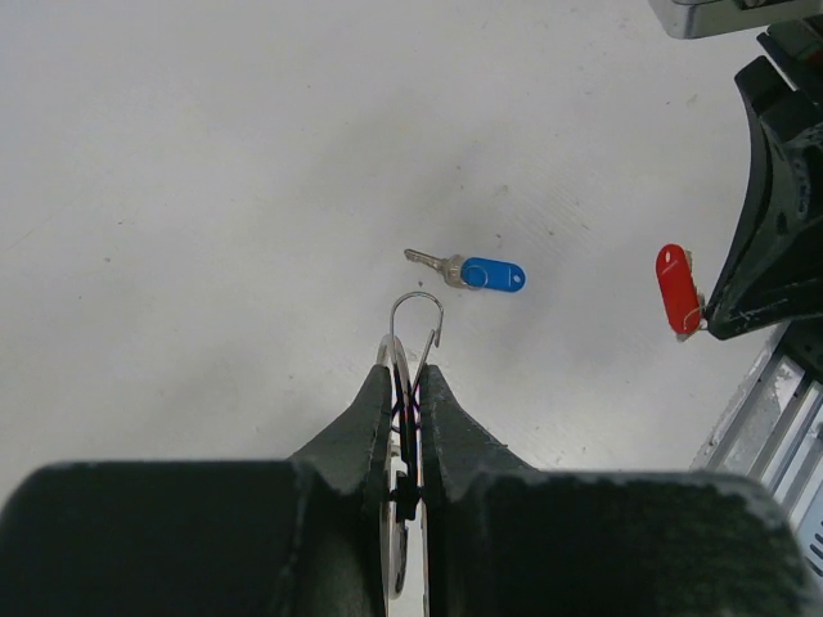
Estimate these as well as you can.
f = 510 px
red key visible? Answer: yes
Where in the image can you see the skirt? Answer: not in frame
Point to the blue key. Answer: 493,274
